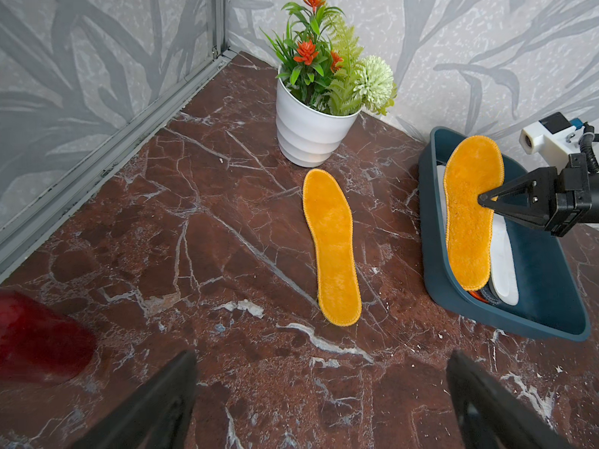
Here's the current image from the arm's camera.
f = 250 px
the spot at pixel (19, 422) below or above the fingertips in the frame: below
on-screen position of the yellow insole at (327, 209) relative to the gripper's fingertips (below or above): above
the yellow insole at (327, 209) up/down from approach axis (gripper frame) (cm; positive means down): 7
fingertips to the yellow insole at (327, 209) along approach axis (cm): 30
